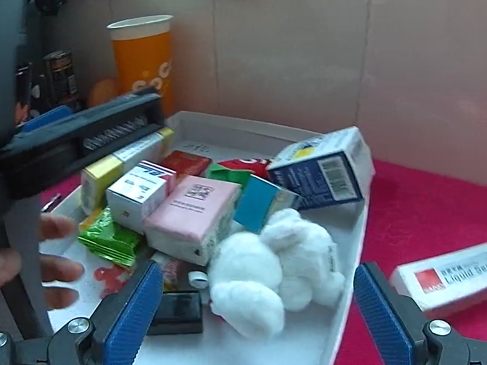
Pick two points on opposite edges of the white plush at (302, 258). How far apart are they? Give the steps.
Real span ~ 6.7 cm
Endpoints: (286, 209), (317, 302)
Span in the image = sqrt((317 - 286)**2 + (302 - 209)**2) = 98 px
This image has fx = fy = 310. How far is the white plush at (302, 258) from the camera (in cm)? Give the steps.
Depth = focal length * real span / span in the image = 310 * 6.7 / 98 = 21.2 cm
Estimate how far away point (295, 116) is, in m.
0.399
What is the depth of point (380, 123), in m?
0.359
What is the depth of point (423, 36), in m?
0.279
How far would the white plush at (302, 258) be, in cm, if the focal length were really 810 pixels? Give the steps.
Depth = focal length * real span / span in the image = 810 * 6.7 / 98 = 55.4 cm
